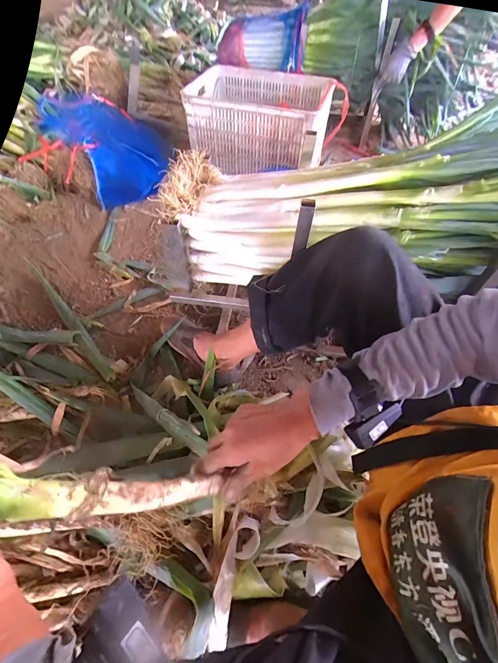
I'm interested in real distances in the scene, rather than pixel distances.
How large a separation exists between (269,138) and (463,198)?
90.7 cm

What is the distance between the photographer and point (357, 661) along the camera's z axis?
11.16 inches

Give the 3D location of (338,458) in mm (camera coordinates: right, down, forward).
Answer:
(187, 264, 669)

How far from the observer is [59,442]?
654mm

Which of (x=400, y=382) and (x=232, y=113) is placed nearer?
(x=400, y=382)

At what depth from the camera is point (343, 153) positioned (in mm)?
1770

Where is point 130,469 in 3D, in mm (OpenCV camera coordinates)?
(-224, 261, 609)

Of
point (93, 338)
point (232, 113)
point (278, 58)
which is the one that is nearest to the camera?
point (93, 338)

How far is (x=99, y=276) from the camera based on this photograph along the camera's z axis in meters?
1.051

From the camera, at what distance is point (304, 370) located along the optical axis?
85.8 cm

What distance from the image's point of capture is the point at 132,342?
89.8 cm

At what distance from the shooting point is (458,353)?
0.351 m

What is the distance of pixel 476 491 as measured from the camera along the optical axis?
327 mm

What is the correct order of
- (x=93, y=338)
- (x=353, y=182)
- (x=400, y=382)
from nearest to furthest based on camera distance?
1. (x=400, y=382)
2. (x=353, y=182)
3. (x=93, y=338)

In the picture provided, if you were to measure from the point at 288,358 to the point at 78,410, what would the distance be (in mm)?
514

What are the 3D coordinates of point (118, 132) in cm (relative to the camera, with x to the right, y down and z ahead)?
(-55.2, -84.7, 137.1)

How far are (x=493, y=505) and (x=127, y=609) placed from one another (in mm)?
326

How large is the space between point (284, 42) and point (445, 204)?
155.8 centimetres

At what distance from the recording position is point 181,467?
0.613 m

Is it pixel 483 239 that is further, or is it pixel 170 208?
pixel 170 208

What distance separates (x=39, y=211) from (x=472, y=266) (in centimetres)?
139.0

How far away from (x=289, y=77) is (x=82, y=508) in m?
1.759

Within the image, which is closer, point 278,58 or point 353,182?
point 353,182
